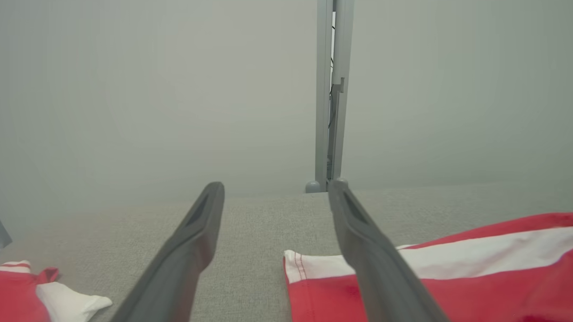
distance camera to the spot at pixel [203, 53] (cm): 57.0
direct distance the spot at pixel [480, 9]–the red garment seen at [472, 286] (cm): 61.5
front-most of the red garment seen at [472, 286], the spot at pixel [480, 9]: red garment seen at [472, 286]
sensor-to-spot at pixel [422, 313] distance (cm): 5.6
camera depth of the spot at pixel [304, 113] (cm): 63.5
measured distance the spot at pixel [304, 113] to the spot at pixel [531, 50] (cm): 54.3
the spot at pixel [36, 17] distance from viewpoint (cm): 52.3
